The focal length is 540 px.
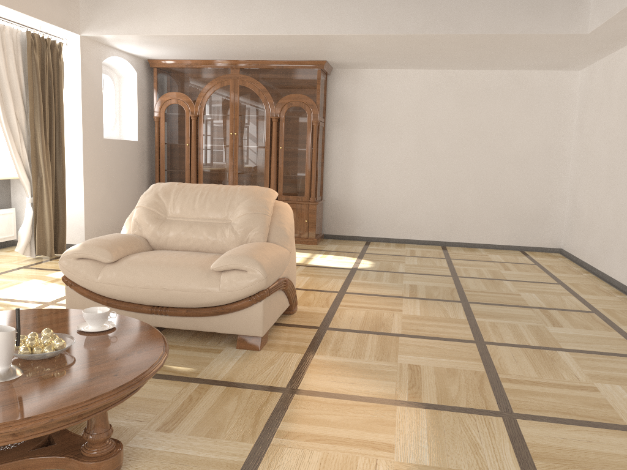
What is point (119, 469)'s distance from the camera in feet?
6.15

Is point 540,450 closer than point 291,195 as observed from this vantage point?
Yes

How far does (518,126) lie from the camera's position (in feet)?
22.8

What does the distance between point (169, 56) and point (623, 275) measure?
5.63m

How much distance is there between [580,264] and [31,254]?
19.5 ft

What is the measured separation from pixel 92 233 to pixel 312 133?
9.50ft

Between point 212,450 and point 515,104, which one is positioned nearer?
point 212,450

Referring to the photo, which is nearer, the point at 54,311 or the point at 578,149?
the point at 54,311

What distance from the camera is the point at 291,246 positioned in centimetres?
371

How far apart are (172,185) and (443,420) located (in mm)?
2481

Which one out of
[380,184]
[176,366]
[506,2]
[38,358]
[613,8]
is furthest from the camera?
[380,184]

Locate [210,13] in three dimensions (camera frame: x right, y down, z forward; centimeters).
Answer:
(-103, -222, 544)

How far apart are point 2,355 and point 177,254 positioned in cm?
174

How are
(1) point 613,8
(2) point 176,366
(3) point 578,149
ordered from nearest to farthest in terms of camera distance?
(2) point 176,366
(1) point 613,8
(3) point 578,149

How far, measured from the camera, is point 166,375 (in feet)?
8.97

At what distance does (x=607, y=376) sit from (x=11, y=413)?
2.83m

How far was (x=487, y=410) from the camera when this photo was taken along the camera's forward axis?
248 centimetres

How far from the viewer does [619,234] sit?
516 centimetres

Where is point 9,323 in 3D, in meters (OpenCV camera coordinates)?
(-1.25, 0.36, 2.23)

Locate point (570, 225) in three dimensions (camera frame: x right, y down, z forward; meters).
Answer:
(3.19, -0.12, 6.75)

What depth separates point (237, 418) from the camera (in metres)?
2.32

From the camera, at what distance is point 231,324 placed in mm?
3143

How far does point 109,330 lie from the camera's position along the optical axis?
219cm
